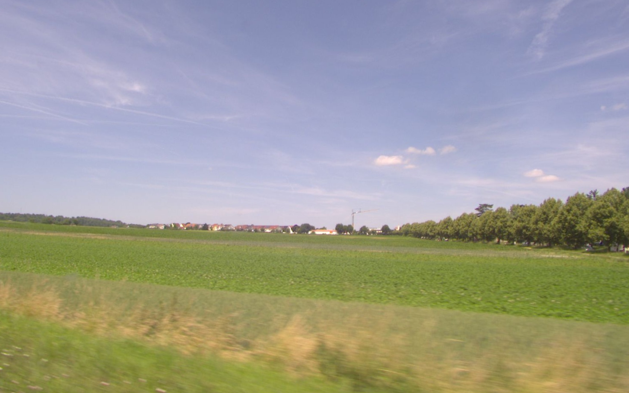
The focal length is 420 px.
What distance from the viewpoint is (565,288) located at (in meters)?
26.0

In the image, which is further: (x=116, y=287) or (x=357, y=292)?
(x=357, y=292)

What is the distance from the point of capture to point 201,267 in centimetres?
3079

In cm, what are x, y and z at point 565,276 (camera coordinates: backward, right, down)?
(-3352, 1912, 591)

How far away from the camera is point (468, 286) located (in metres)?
24.7

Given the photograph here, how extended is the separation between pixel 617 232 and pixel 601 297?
230 feet

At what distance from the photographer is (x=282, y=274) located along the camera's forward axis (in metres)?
29.1

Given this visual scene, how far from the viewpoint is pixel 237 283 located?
22586 millimetres

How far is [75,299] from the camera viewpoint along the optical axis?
44.7 ft

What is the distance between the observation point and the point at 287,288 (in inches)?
819

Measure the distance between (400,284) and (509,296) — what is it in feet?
20.3

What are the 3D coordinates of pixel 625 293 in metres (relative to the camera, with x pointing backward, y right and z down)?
(-23.23, 16.29, 4.93)

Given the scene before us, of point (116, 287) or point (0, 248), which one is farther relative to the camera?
point (0, 248)

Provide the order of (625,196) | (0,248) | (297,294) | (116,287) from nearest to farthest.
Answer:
1. (116,287)
2. (297,294)
3. (0,248)
4. (625,196)

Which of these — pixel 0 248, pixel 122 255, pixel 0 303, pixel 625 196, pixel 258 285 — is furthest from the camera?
pixel 625 196

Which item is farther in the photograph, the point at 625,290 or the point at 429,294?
the point at 625,290

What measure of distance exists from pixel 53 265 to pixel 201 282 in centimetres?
1440

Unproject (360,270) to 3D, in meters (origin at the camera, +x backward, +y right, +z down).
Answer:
(-34.36, 3.64, 5.77)

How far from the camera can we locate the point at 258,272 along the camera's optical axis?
2871 cm

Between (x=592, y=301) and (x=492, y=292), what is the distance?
173 inches

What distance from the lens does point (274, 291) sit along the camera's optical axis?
20329 millimetres

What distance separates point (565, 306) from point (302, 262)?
24745mm

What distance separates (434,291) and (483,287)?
4.88 meters
